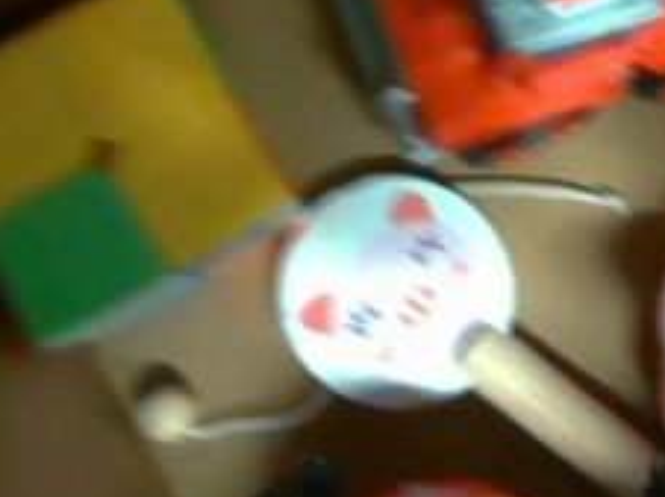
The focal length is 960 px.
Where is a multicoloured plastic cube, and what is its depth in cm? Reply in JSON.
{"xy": [104, 172], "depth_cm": 15.1}
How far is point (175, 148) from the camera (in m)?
0.153
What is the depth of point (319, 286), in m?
0.192
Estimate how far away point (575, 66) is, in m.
0.163
